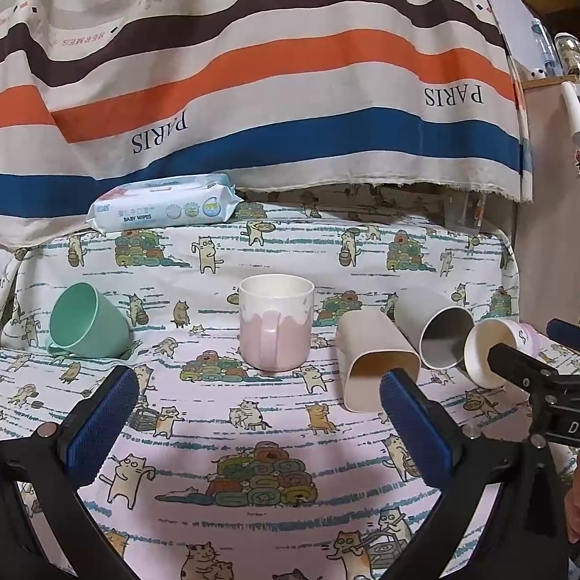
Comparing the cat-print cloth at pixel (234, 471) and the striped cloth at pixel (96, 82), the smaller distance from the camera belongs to the cat-print cloth.
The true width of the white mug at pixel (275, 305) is 7.6 centimeters.
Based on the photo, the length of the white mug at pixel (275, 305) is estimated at 11.7 centimeters.
